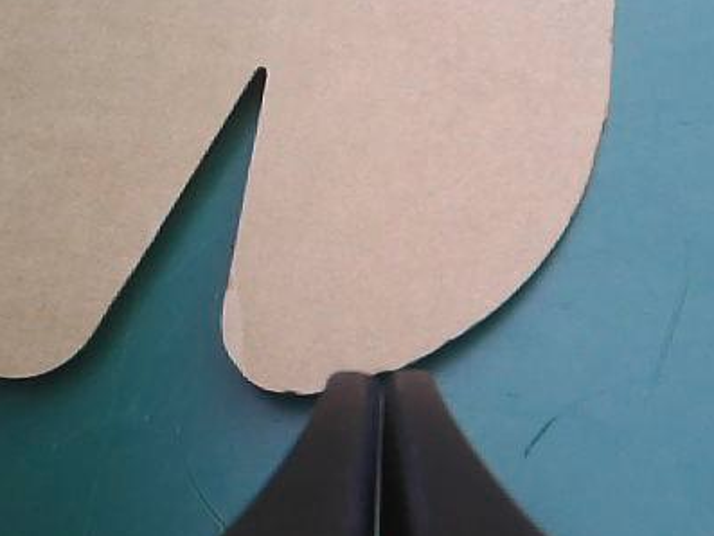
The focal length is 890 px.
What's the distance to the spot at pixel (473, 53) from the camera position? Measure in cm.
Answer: Roughly 25.0 cm
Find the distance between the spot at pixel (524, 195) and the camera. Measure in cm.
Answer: Roughly 23.4 cm
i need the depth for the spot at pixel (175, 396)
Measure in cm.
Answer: Roughly 22.6 cm
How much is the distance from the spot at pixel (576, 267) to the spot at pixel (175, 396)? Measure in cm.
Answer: Roughly 10.6 cm
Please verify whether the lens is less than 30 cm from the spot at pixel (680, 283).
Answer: Yes
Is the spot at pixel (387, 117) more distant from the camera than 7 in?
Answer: Yes
